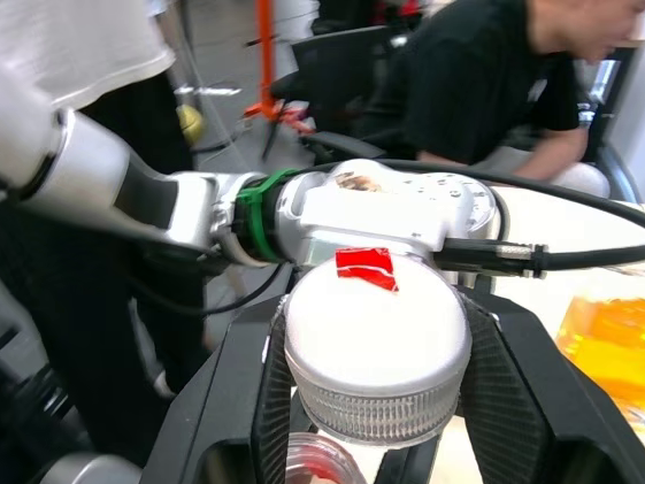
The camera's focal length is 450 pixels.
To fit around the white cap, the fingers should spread 0.032 meters.
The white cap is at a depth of 0.075 meters.
